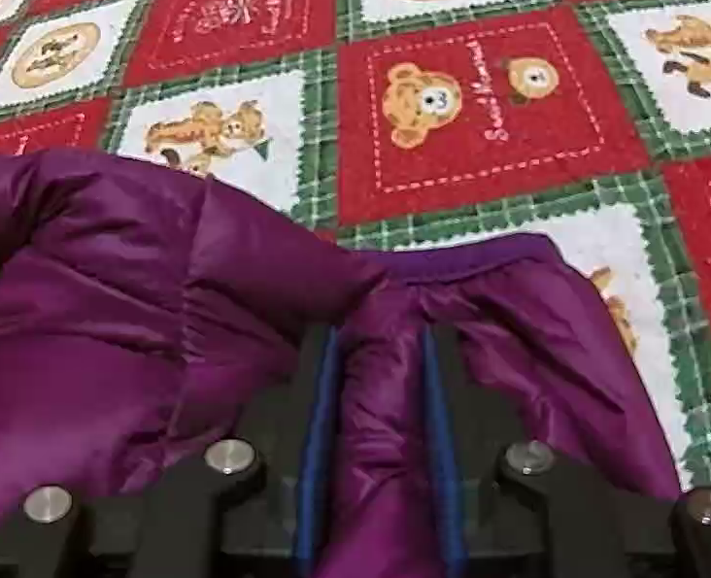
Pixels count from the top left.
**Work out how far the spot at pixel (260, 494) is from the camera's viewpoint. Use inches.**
2.9

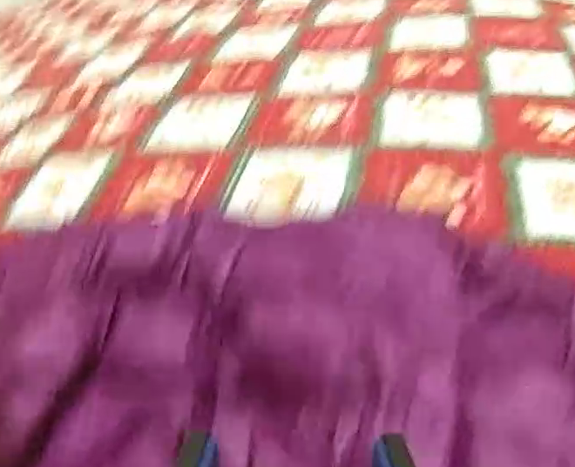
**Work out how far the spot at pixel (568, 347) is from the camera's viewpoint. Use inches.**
8.3

